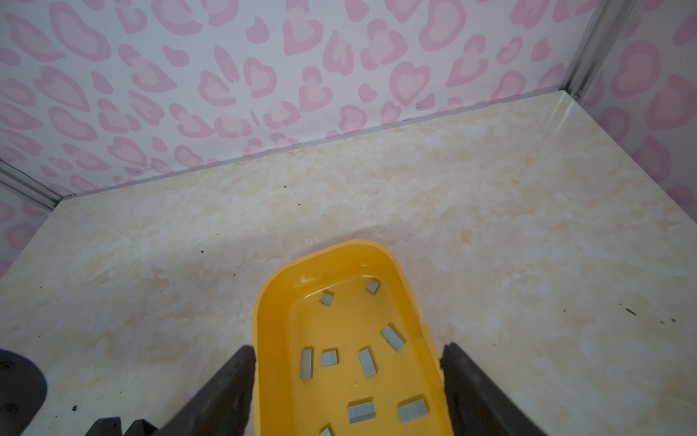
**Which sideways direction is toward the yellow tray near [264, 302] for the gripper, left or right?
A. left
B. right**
A.

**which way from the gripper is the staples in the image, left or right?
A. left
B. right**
B.

